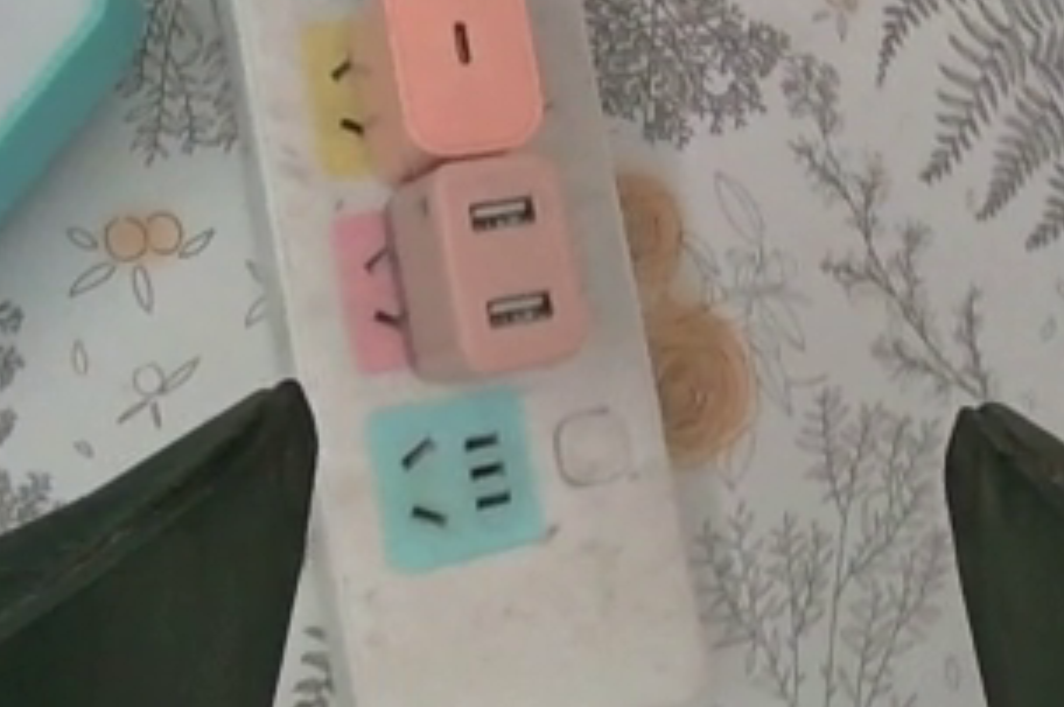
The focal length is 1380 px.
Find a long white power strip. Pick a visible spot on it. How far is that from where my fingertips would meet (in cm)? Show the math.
Where the fingertips would meet: pixel (627, 431), depth ~ 14.9 cm
Long white power strip: pixel (533, 628), depth ~ 29.4 cm
Ahead = object depth - fingertip depth = 29.4 - 14.9 = 14.5 cm
Right of the fingertips ~ -2.2 cm
Down from the fingertips ~ 6.1 cm
Straight-line distance = sqrt(ahead**2 + right**2 + down**2) = sqrt(14.5**2 + (-2.2)**2 + 6.1**2) = 15.9 cm
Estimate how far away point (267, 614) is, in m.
0.13
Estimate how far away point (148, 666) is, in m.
0.10
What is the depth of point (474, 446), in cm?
29.5
